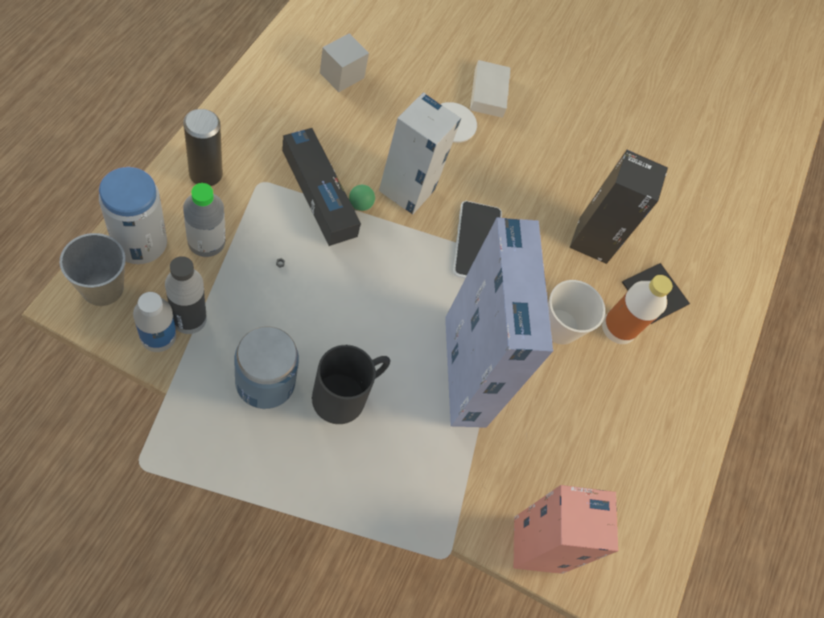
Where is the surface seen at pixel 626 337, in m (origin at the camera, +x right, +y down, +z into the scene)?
(0.340, 0.045, 1.271)

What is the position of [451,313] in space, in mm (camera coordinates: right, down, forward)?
(59, 7, 1217)

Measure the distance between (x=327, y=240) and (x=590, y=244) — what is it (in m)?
0.434

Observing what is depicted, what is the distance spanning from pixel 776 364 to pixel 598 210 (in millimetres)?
1293

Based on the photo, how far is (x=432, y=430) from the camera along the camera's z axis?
3.843 ft

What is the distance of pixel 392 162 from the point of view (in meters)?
1.256

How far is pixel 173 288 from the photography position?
1.057 m

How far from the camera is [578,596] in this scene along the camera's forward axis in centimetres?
110.5

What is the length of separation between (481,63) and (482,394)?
699 mm

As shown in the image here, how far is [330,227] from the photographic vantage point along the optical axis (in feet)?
4.065

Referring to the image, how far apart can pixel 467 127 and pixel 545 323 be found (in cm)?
59.4

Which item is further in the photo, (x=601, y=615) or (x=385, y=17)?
(x=385, y=17)

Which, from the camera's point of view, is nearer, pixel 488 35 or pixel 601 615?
pixel 601 615

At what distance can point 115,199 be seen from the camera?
1077 millimetres

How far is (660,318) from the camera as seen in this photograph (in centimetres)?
132.4

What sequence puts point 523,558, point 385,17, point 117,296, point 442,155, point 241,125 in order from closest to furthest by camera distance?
point 523,558 → point 117,296 → point 442,155 → point 241,125 → point 385,17

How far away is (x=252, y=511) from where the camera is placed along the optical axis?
1.827 m
